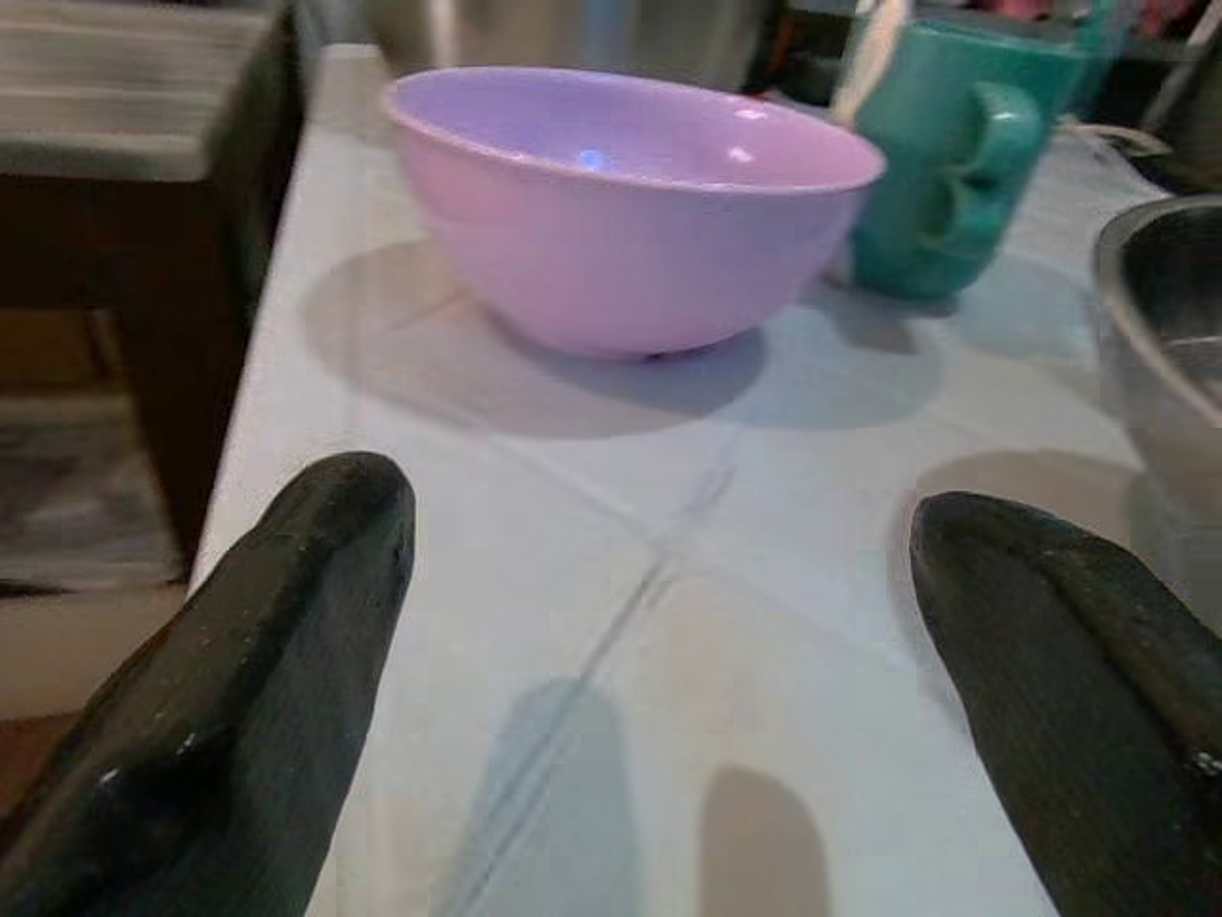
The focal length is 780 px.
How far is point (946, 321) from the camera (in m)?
0.298
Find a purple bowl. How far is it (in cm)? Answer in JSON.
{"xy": [631, 199], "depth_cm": 17.1}
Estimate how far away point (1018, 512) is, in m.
0.088
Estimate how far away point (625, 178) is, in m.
0.168
